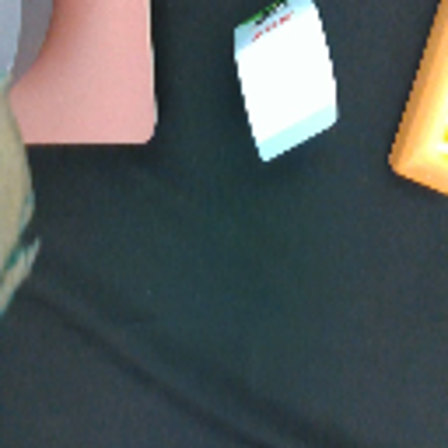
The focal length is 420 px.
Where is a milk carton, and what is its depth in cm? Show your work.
Position in the image: (285, 82)
Opposite edges: (241, 88), (330, 68)
Size in pixels = √((330 − 241)² + (88 − 68)²) = 91 px
True size ≈ 5.1 cm
Distance = focal length × true size / size in pixels = 420 × 5.1 / 91 = 23.5 cm
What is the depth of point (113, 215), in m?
0.329
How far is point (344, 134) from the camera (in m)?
0.315
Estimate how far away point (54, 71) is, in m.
0.278
